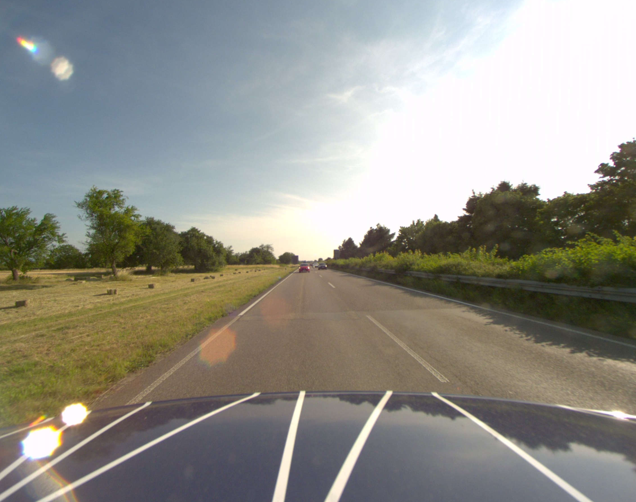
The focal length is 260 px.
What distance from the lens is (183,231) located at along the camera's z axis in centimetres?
5679

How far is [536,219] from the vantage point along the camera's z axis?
29.8m

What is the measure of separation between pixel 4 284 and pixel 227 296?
27.1 m

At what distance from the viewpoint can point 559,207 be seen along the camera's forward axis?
28159 mm

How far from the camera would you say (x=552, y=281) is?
6.87m

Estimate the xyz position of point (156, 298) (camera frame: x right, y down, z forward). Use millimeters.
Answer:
(-9494, 2812, 14358)

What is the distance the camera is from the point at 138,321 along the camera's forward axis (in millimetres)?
8366

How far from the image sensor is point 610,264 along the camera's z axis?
5.97 meters

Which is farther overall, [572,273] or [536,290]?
[536,290]

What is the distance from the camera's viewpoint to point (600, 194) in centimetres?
2246

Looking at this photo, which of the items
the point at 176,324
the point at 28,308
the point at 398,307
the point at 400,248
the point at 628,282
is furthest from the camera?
the point at 400,248

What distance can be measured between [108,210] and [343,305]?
27.8 meters

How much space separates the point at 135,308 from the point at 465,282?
14.4 m

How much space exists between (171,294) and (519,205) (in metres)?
38.5

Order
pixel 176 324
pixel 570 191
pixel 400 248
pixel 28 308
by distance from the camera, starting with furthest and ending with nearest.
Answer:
1. pixel 400 248
2. pixel 570 191
3. pixel 28 308
4. pixel 176 324

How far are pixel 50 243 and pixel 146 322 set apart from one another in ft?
94.2

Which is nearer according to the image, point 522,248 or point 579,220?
point 579,220

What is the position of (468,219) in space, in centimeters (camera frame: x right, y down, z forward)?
(2479, -511, 4442)

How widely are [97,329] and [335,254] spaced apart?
2265 inches

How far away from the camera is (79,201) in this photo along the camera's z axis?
23.4m

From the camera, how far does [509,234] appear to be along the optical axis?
110 ft

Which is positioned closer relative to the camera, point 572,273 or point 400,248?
point 572,273

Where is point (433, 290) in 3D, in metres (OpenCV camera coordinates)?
(5.28, 1.84, 12.10)
